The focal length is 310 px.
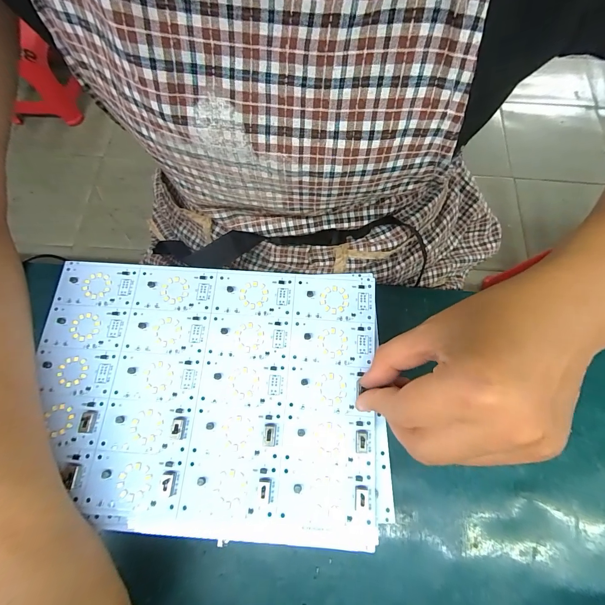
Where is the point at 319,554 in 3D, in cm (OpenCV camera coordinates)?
(1.2, 18.8, 23.4)

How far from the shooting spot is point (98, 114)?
135.2 cm

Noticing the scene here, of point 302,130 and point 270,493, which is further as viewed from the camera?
point 270,493

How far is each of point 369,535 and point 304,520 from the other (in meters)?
0.04

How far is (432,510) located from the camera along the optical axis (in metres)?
0.24

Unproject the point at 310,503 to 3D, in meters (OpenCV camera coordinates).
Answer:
(0.005, 0.123, 0.193)

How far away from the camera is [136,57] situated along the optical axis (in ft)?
0.46

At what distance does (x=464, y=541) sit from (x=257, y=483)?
0.554ft

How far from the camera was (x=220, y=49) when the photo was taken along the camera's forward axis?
0.14 metres

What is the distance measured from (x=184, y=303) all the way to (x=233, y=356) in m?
0.06

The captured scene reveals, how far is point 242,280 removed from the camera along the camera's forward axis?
0.783 ft

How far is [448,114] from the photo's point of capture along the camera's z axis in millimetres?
155

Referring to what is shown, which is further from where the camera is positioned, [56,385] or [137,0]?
[56,385]

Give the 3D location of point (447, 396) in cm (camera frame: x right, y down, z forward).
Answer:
(6.6, 4.3, 14.3)

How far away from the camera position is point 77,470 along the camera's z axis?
0.20 m

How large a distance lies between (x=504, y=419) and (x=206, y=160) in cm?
19.8

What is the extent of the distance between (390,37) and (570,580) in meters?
0.36

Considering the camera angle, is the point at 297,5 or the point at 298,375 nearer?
the point at 297,5

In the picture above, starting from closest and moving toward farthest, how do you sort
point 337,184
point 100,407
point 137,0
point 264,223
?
point 137,0 → point 337,184 → point 100,407 → point 264,223

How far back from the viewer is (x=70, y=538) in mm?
174

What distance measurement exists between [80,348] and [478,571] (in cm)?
33.1

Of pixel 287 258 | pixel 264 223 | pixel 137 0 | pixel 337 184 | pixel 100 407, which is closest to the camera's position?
pixel 137 0

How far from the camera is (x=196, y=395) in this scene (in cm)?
21.3
